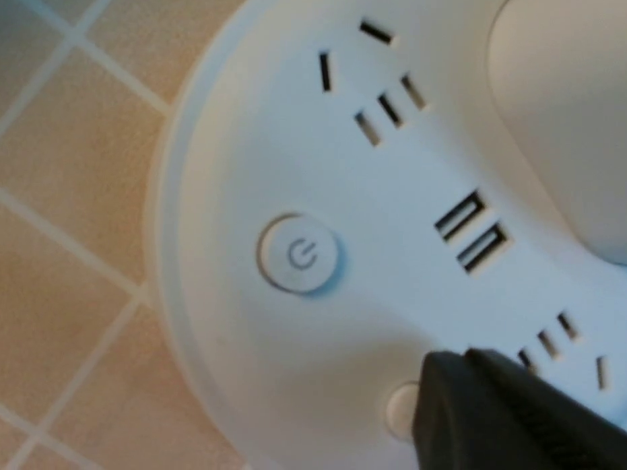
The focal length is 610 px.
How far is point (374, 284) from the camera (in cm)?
12.3
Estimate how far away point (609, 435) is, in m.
0.088
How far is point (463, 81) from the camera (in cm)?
12.6
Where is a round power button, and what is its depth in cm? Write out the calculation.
Pixel: (299, 256)
Edges: (266, 231), (329, 278)
Apparent size = sqrt((329 - 266)**2 + (278 - 231)**2) = 79 px
Real size ~ 1.6 cm
Distance from the camera = focal length * real size / apparent size = 610 * 1.6 / 79 = 12.4 cm
